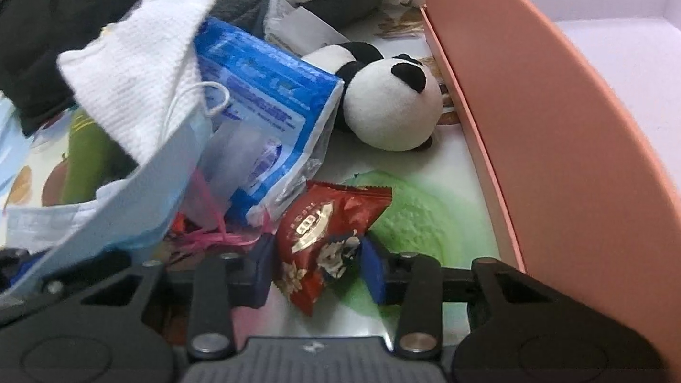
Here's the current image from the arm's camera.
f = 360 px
<question>Direction in the image for moving the blue wipes pack to the red snack packet? Answer up or down.</question>
<answer>Down.</answer>
<question>Is the panda plush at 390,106 on the right-hand or left-hand side of the pink box at 557,14 in this picture?</question>
<answer>Left.</answer>
<question>Tell me if the red snack packet is up or down from the white cloth at 135,79 in this photo.</question>
<answer>Down.</answer>
